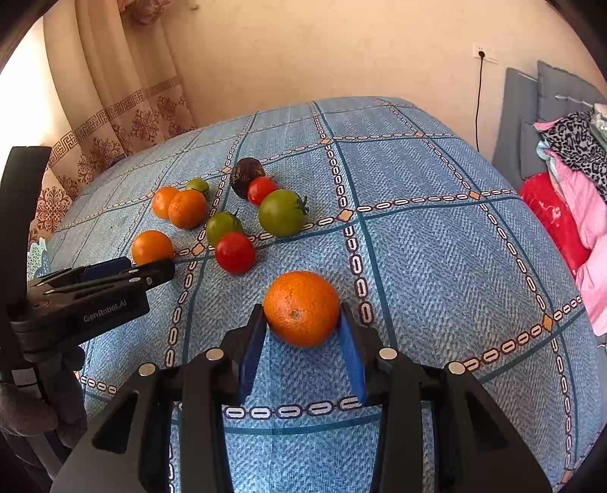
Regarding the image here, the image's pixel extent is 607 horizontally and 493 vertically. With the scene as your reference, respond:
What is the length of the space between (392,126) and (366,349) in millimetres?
297

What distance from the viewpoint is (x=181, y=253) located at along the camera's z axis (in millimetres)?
192

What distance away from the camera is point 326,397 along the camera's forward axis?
0.330 feet

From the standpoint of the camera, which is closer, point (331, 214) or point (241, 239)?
point (241, 239)

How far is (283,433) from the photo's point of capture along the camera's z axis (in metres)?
0.09

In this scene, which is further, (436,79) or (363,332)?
(436,79)

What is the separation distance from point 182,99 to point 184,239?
1.07 m

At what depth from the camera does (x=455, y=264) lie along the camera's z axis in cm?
12.7

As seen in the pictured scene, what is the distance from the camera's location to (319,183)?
21.5 centimetres

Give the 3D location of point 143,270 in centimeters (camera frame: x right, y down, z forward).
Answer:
(-11.1, 1.4, 13.7)

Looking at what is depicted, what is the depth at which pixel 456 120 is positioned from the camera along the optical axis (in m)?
0.90

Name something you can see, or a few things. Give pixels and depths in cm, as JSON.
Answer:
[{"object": "rough-skinned orange", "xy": [301, 308], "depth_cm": 10.5}]

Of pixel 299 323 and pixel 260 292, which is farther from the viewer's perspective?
pixel 260 292

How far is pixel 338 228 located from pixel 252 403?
0.13 metres

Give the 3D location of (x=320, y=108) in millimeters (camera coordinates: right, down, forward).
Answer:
(35, -259, 372)

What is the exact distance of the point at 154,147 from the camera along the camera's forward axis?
0.47 metres

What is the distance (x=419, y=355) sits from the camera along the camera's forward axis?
101 millimetres

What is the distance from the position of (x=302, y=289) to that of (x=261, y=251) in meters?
0.07
